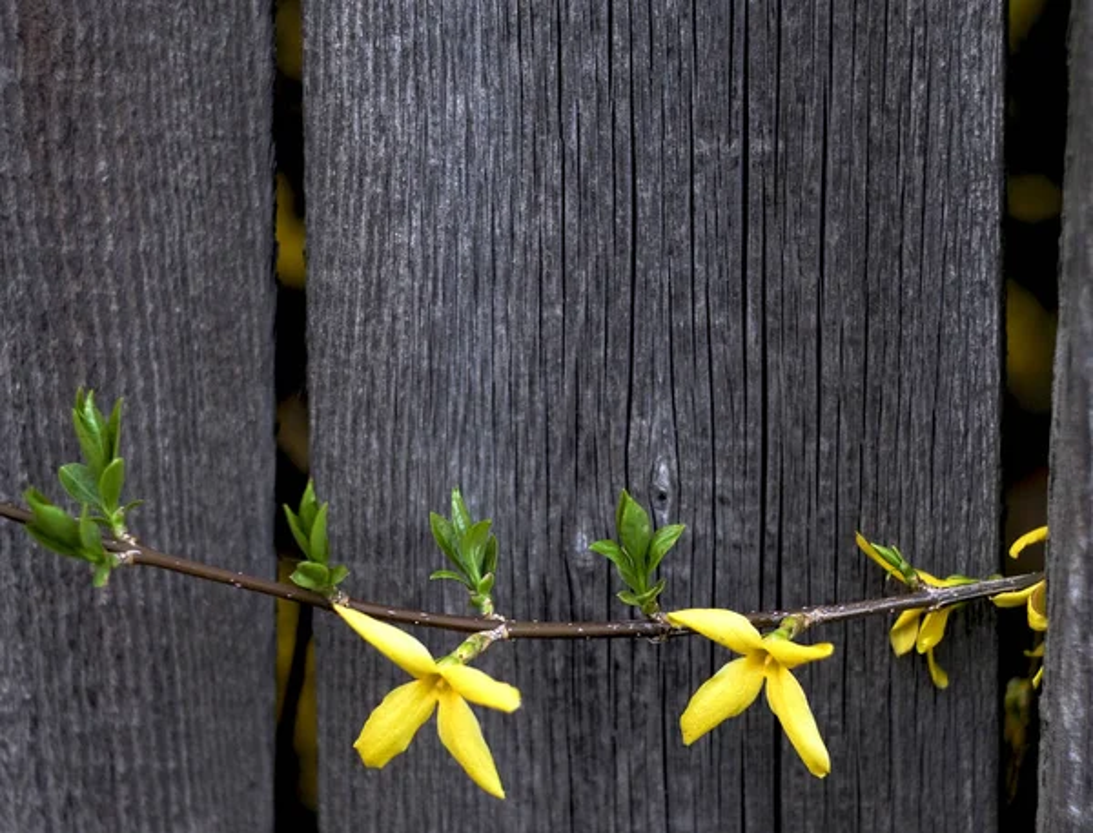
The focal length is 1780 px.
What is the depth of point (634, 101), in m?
0.309
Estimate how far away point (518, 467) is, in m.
0.325
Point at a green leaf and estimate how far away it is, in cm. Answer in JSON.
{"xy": [90, 432], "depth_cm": 29.0}
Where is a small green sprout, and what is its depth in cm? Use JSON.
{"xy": [88, 493], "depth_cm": 29.1}
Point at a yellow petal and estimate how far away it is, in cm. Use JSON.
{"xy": [796, 719], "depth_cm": 28.3}
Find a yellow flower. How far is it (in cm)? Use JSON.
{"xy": [425, 700], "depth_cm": 28.1}
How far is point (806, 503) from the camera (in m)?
0.322
